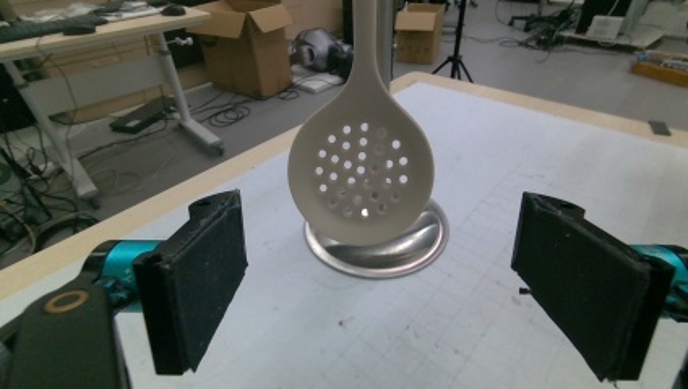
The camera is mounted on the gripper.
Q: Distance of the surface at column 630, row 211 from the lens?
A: 1.2 ft.
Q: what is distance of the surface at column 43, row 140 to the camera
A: 6.1 ft.
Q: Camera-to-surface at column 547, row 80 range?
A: 8.0 ft.
